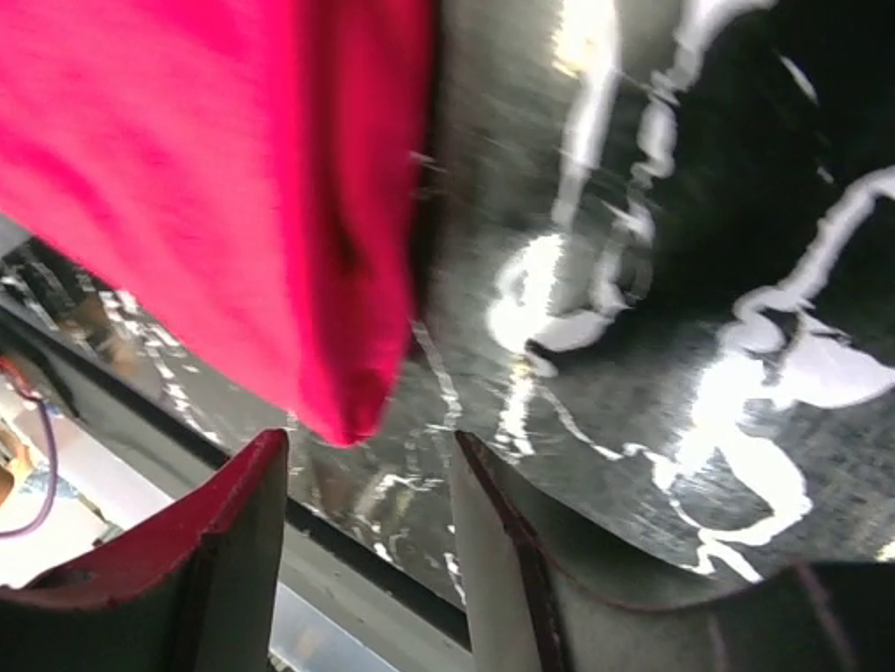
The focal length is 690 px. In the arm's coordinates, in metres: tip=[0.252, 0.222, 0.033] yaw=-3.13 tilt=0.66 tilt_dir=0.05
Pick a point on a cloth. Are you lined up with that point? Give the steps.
Cloth: at (189, 104)
Going straight down, the gripper lands at: (436, 367)
Offset right in the picture ≈ -0.034 m
Offset up in the picture ≈ 0.069 m
Picture right, in the arm's axes = (cos(yaw), sin(yaw)) = (cos(-3.13), sin(-3.13)) = (-1.000, -0.012)
Picture up, in the arm's axes = (-sin(yaw), cos(yaw)) = (0.012, -1.000)
Move = offset right × picture right + offset up × picture up = -0.034 × (-1.000, -0.012) + 0.069 × (0.012, -1.000) = (0.035, -0.069) m
Goal = tip + move = (0.252, 0.222) + (0.035, -0.069) = (0.287, 0.153) m
Distance to move = √(0.035² + (-0.069)²) = 0.077 m
Lined up (within 0.02 m)? 0.077 ≥ 0.02, so no
